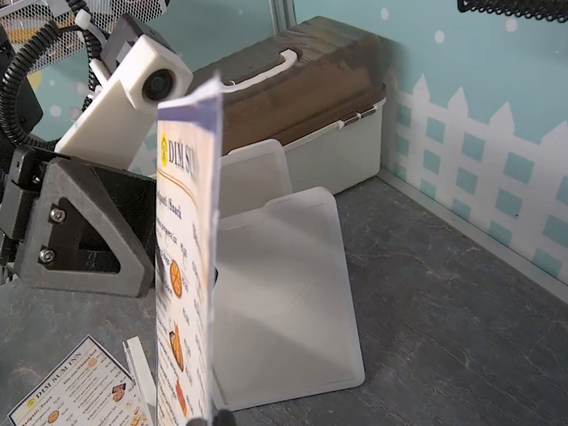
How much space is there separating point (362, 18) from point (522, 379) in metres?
0.493

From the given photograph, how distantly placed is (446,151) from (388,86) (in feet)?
0.425

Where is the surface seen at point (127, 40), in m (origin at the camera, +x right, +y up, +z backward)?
(-0.087, 0.089, -0.200)

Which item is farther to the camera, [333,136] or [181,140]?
[333,136]

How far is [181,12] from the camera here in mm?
685

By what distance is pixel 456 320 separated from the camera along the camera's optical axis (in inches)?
19.01

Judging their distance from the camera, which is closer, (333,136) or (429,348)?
(429,348)

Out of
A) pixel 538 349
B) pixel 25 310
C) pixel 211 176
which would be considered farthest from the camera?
pixel 25 310

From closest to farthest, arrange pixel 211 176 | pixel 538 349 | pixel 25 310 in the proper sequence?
1. pixel 211 176
2. pixel 538 349
3. pixel 25 310

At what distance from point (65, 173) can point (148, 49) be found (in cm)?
7.4

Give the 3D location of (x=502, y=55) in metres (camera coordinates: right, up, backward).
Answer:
(0.228, 0.158, -0.478)

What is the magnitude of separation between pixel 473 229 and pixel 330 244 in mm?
313

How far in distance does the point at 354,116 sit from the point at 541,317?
31.7 centimetres

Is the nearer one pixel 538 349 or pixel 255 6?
pixel 538 349

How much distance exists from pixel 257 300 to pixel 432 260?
0.280 m

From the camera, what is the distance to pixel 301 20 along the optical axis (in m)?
0.765

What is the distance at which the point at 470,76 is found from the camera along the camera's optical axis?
0.521 metres

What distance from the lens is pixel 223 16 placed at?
2.390 feet

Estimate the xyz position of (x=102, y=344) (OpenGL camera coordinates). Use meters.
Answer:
(-0.273, -0.184, -0.516)

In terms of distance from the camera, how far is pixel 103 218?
0.167m

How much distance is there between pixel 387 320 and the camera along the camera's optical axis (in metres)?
0.493

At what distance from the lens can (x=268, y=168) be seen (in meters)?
0.418

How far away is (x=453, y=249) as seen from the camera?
558 mm
